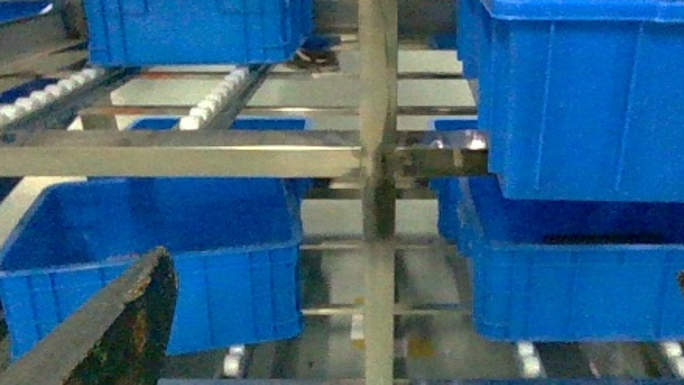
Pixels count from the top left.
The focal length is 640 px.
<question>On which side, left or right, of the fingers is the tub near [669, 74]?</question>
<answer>Right</answer>
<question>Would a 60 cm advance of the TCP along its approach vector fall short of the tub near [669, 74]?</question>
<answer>No</answer>
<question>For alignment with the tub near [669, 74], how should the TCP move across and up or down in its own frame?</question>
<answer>21.1 cm to the right, 14.3 cm down</answer>
